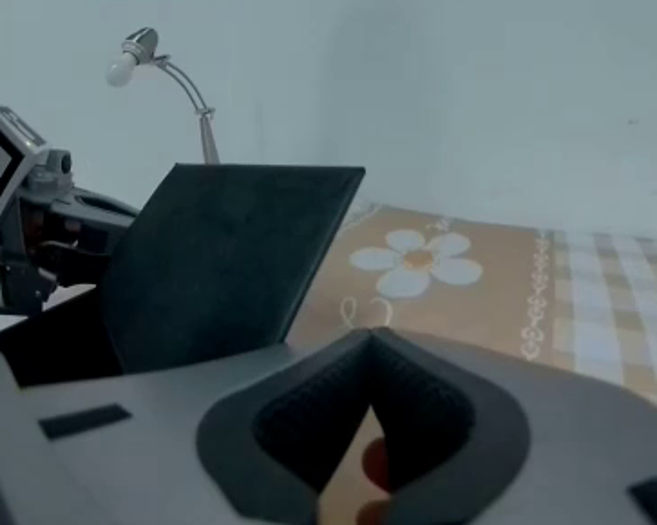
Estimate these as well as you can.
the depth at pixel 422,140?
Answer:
Somewhere near 0.435 m.
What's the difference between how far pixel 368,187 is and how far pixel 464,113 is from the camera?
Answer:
by 0.197 m
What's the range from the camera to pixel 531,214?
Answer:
Close to 0.371 m.
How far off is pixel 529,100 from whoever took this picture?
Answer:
Estimated at 0.290 m.
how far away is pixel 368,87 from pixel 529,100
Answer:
Estimated: 0.300 m.
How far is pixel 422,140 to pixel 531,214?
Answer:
The distance is about 0.233 m.
